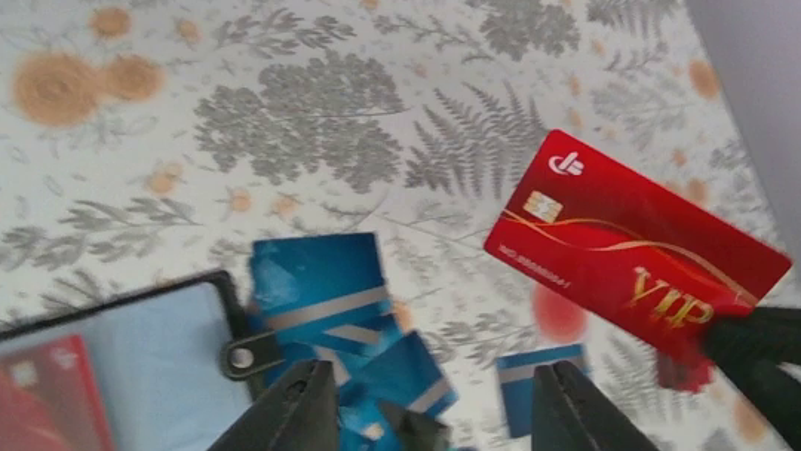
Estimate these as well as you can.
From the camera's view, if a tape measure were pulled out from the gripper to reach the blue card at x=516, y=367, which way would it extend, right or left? Right
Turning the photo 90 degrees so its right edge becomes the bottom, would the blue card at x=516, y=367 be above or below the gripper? Below
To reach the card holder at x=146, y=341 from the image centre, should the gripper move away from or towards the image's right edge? Away from
